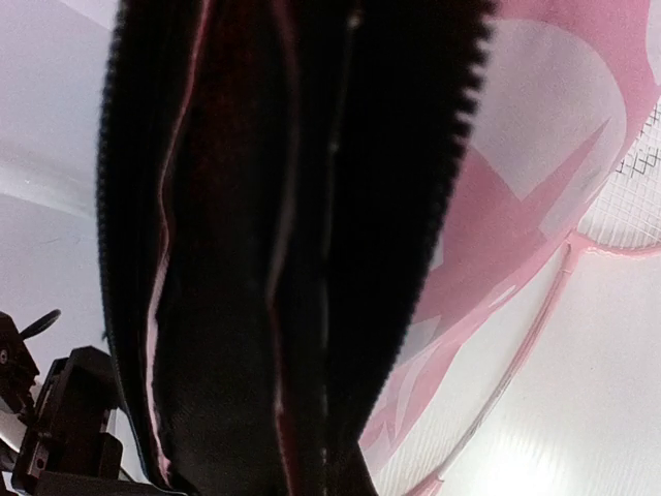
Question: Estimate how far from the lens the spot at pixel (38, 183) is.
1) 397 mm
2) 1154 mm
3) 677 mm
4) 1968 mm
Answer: 1

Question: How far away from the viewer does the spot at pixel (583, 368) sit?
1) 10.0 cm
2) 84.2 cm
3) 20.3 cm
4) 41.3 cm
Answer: 3

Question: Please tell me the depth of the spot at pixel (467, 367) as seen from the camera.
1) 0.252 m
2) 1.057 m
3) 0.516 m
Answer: 1

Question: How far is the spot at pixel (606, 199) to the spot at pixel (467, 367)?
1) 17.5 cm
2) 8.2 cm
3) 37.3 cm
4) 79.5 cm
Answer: 1

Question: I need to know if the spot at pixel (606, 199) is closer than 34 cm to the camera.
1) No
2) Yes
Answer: 2

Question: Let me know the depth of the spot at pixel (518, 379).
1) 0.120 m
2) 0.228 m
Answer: 2

